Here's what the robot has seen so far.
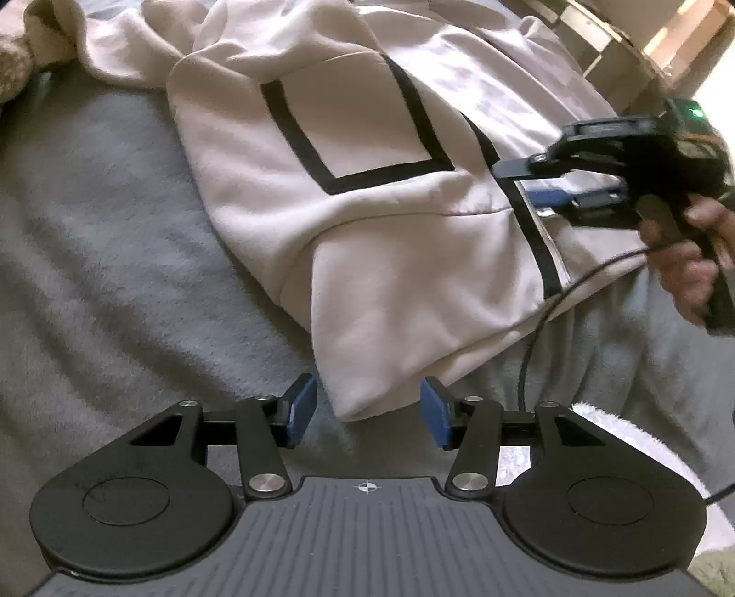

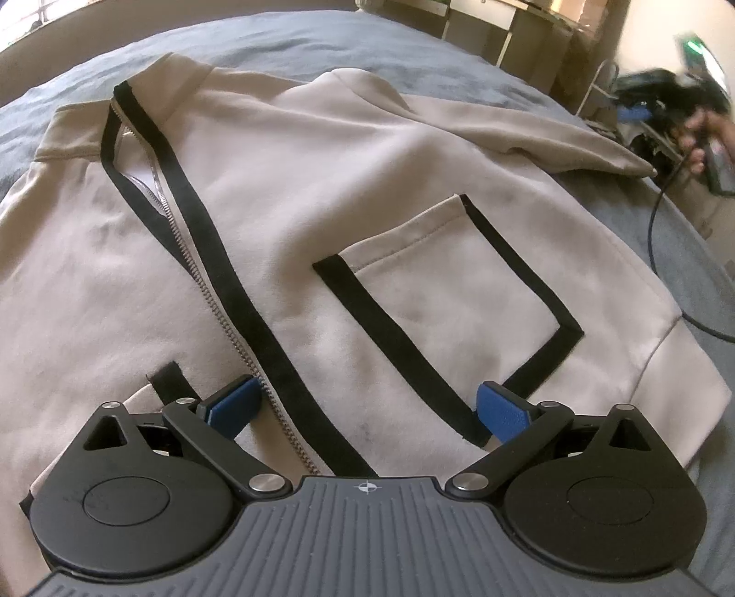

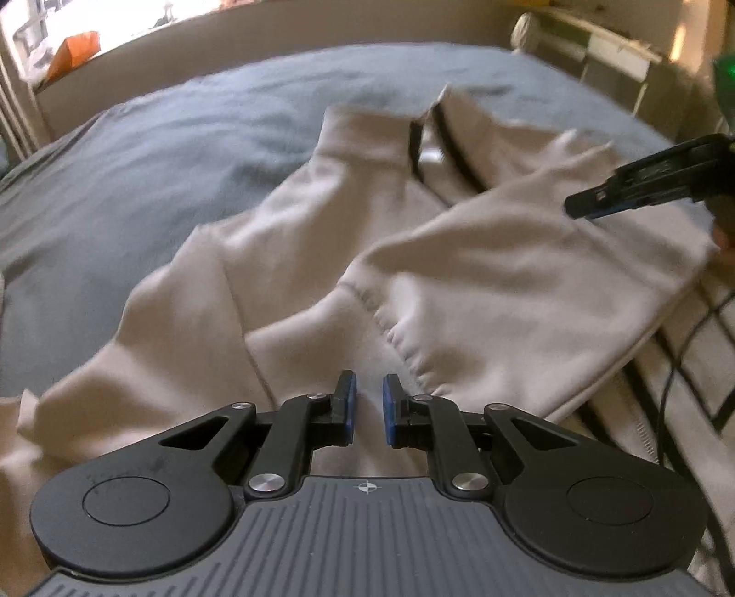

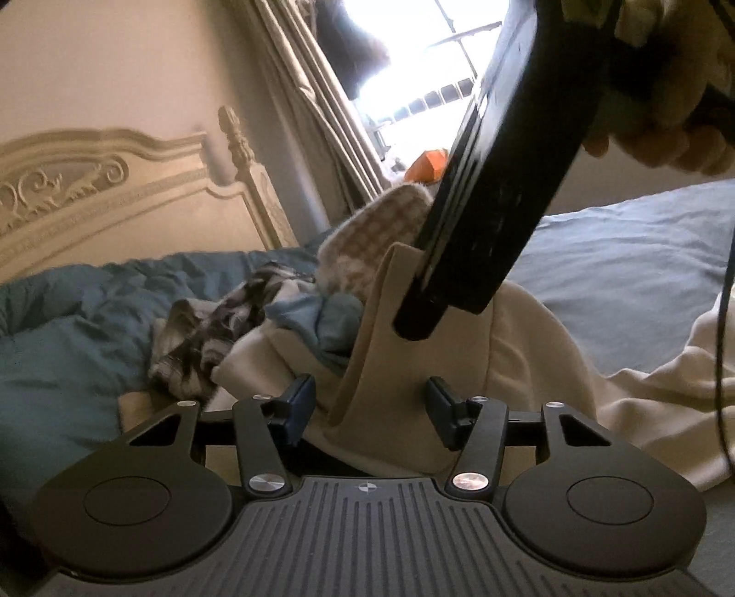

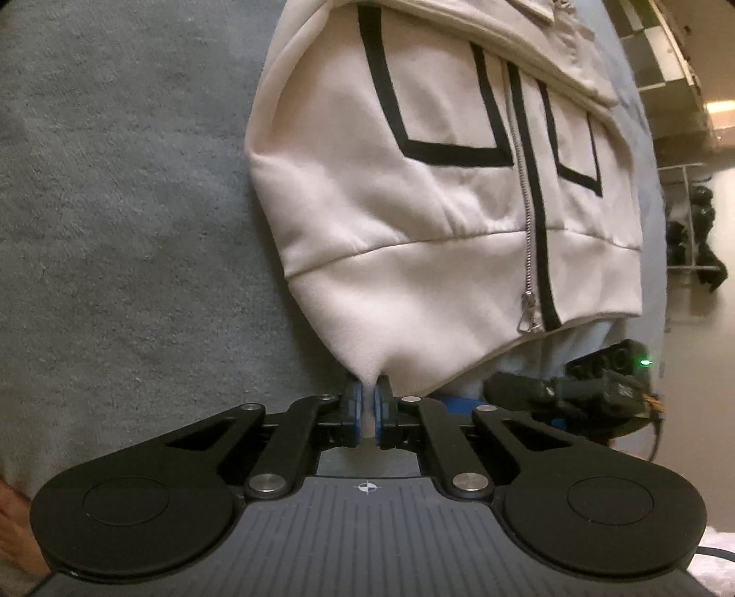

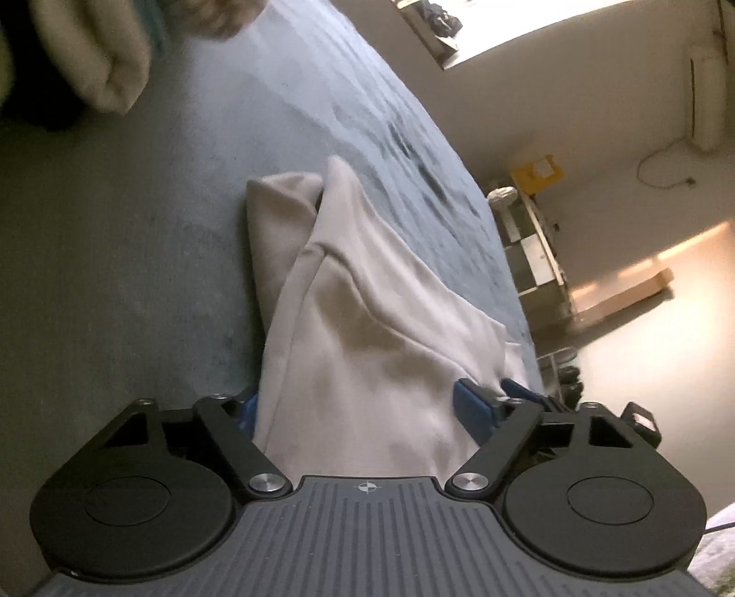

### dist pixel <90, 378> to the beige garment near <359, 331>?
12.5 cm.

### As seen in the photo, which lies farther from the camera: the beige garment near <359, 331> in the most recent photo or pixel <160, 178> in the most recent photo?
The beige garment near <359, 331> in the most recent photo.

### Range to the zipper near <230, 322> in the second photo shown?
14.9 cm.

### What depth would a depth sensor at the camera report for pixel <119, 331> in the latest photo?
9.3 cm.

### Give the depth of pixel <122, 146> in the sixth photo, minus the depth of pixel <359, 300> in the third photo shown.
-8.1 cm.

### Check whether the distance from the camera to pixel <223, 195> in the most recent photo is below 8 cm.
Nope.

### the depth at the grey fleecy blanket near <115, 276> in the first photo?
16.3 cm.

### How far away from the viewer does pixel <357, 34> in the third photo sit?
113.1 cm.

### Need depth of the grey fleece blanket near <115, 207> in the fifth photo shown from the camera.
12.5 cm.

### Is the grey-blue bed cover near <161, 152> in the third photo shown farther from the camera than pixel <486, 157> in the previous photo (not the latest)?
Yep.

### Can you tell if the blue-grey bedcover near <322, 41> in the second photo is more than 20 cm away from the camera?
Yep.

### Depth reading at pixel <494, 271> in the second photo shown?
19.3 cm.

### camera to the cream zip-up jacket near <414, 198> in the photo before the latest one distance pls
18.6 cm.

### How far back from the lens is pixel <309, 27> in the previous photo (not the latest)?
14.0 cm.

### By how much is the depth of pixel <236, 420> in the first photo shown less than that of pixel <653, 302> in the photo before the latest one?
40.9 cm.

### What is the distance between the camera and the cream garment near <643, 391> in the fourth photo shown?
23.5 cm.

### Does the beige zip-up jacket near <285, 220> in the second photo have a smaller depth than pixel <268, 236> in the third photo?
Yep.

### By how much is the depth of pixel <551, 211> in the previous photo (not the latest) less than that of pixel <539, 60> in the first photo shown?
13.2 cm.

